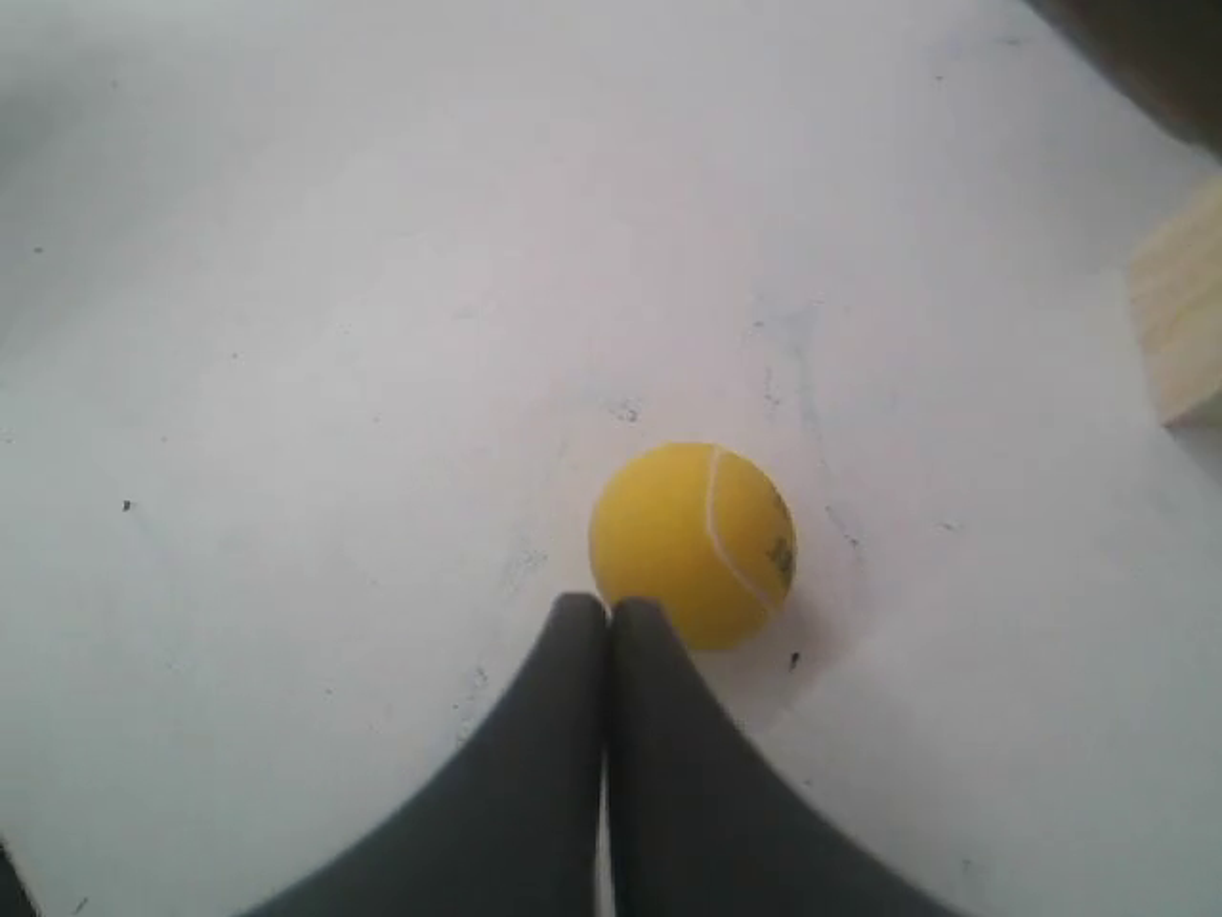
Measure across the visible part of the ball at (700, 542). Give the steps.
Physical size ≈ 5.9 cm
Endpoints: (604, 491), (789, 591)
Size in the image = √((789 - 604)² + (591 - 491)²) = 210 px
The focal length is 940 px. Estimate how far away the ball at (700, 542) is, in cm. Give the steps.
Distance = focal length · physical size / size in the image = 940 · 5.9 / 210 = 26.4 cm
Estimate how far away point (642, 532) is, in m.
0.256
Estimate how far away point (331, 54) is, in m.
0.381
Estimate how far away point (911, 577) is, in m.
0.301
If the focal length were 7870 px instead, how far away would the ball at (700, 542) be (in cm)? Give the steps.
Distance = focal length · physical size / size in the image = 7870 · 5.9 / 210 = 221.1 cm
